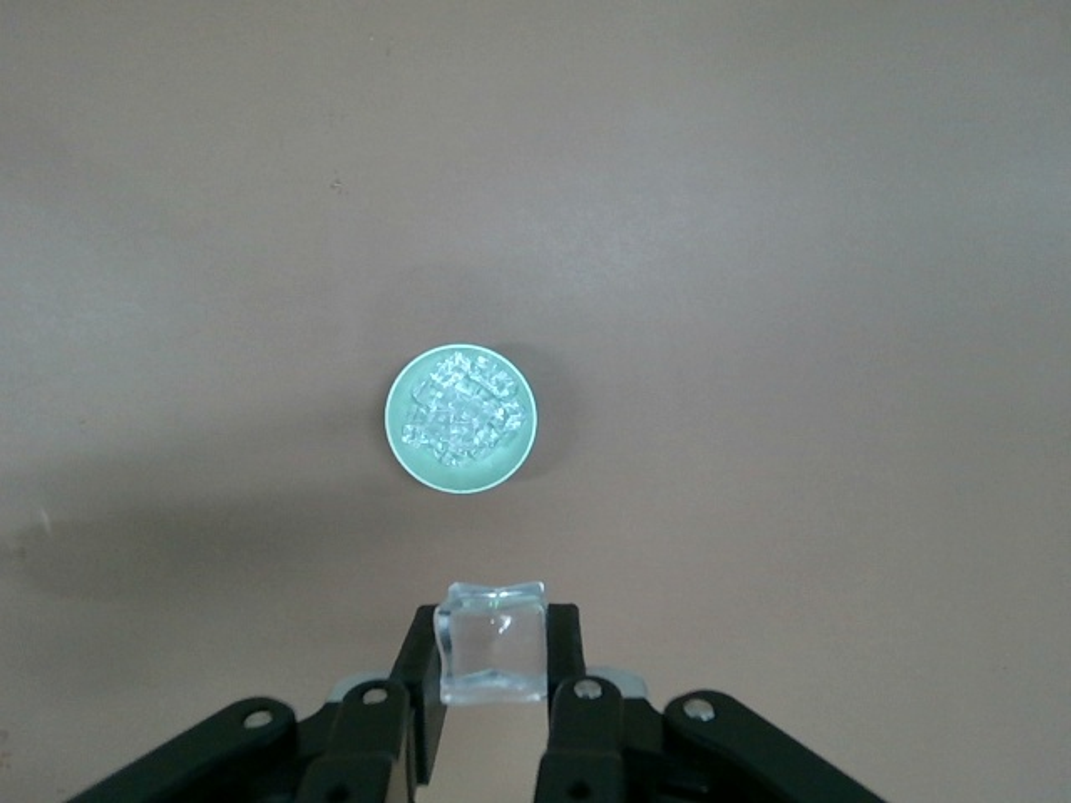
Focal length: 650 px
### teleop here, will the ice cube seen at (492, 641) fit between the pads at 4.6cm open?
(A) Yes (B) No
A

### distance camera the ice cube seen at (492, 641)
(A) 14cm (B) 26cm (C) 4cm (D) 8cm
A

